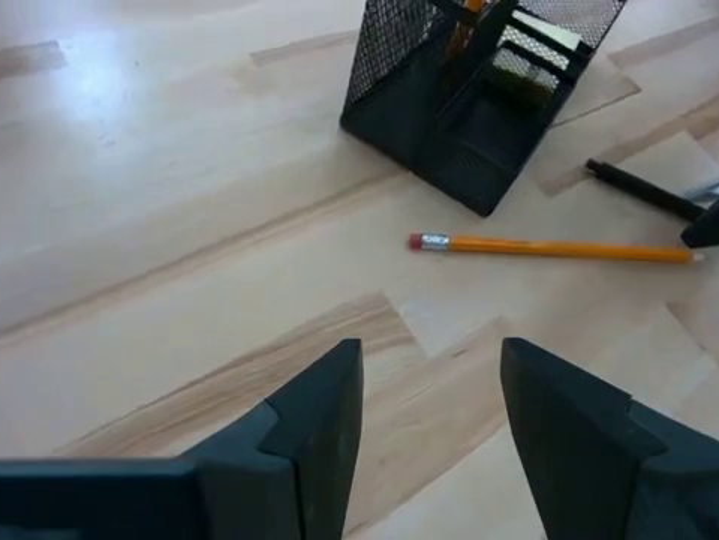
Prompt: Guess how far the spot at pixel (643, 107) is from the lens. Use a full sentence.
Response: The spot at pixel (643, 107) sits 355mm from the camera.

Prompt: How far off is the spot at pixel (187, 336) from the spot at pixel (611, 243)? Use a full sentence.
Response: The vector from the spot at pixel (611, 243) to the spot at pixel (187, 336) has a length of 239mm.

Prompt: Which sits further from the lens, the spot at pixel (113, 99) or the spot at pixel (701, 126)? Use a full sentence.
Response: In this photo, of the spot at pixel (701, 126) and the spot at pixel (113, 99), the more distant one is the spot at pixel (701, 126).

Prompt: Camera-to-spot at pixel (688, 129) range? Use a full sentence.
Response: The spot at pixel (688, 129) is at a depth of 351mm.

